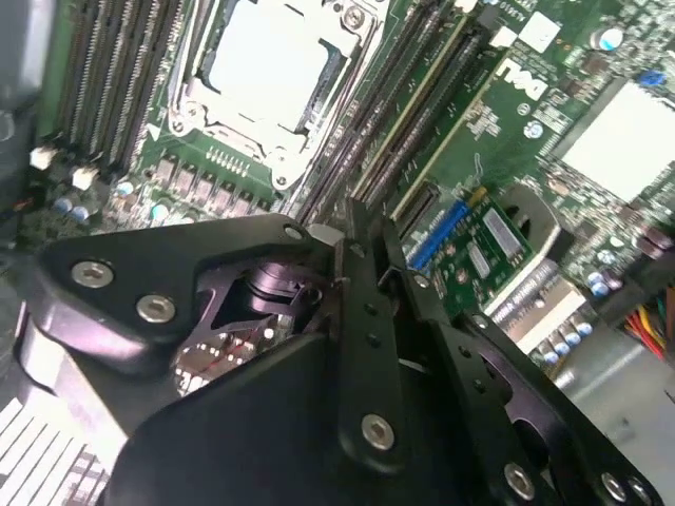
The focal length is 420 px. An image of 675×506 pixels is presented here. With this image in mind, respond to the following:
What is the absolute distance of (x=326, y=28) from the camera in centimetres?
17.3

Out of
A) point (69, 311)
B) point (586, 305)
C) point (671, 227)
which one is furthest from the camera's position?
point (586, 305)

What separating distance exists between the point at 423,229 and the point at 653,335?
12.6 centimetres

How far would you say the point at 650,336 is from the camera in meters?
0.210

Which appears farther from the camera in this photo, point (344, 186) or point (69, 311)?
point (344, 186)

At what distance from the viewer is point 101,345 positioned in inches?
2.64

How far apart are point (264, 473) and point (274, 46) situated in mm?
168

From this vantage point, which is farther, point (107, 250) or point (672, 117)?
point (672, 117)

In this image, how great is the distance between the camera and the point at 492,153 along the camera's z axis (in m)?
0.203

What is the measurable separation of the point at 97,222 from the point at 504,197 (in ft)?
0.702

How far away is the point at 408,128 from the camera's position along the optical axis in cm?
19.6

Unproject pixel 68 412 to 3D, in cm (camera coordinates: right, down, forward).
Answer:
(-4.9, 3.0, 7.5)

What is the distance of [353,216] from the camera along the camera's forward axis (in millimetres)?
155

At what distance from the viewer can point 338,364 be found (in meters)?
0.077

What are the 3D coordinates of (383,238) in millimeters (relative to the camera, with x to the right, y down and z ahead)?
(17, -4, 147)

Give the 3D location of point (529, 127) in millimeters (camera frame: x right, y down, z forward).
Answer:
(91, -58, 196)

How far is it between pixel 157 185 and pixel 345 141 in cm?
10.1

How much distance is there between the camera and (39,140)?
20.3 cm

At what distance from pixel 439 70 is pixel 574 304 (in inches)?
5.73

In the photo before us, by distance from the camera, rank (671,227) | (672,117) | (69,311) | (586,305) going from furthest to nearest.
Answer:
(586,305) → (671,227) → (672,117) → (69,311)

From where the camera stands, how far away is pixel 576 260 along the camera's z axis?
0.232m

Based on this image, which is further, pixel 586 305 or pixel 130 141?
pixel 586 305
